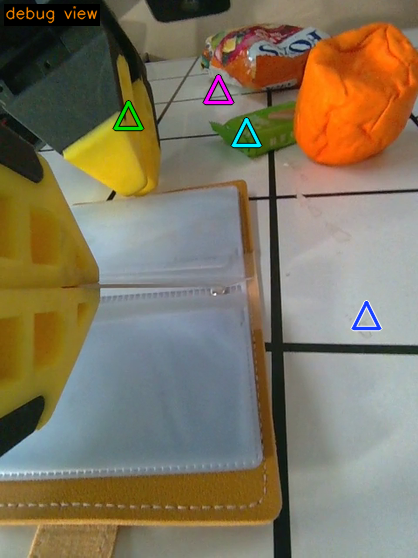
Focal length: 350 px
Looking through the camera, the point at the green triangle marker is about 167 mm away.
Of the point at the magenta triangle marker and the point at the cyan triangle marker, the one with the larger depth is the point at the magenta triangle marker.
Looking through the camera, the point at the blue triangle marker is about 124 mm away.
